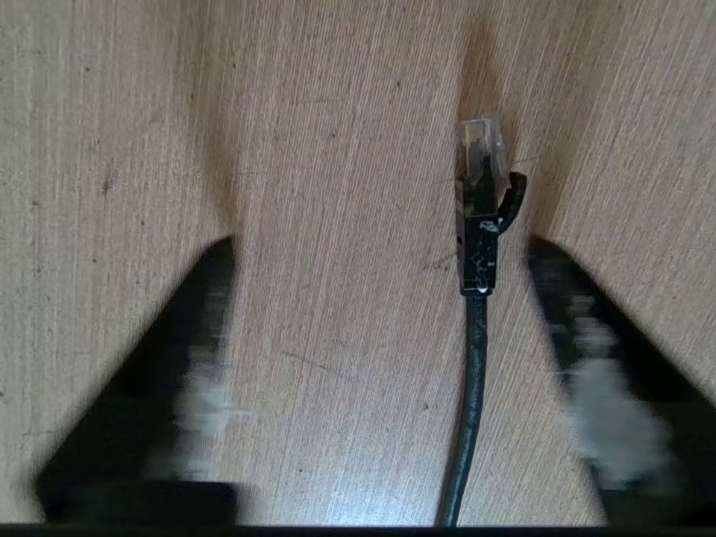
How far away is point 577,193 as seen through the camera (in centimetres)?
12.1

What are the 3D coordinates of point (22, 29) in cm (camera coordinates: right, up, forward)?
(-7.8, 5.5, 10.9)

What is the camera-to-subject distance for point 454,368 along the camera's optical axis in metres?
0.139

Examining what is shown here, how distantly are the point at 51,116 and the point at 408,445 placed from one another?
133 mm

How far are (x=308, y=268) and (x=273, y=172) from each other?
2.7 cm

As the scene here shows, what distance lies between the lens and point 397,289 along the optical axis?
0.131 metres

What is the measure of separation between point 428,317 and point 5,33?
12.4 cm

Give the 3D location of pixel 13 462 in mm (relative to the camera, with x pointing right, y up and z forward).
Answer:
(-115, -65, 154)

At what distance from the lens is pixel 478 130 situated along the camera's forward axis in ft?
0.374

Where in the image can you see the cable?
(470,387)

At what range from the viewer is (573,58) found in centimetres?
11.1

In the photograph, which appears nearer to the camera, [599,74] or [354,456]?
[599,74]

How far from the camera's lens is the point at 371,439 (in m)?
0.148

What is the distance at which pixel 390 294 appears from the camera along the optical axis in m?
0.131

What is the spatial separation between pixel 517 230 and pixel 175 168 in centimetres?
8.7

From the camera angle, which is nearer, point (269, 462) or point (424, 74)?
point (424, 74)

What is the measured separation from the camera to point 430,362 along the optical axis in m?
0.139
